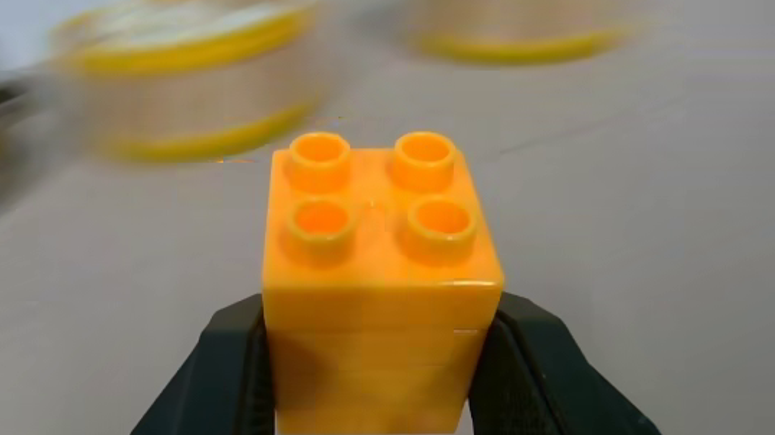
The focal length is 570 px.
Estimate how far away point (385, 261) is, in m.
0.076
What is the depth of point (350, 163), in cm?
8.8
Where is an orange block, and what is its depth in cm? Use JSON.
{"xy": [379, 287], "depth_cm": 7.4}
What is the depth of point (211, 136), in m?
0.311
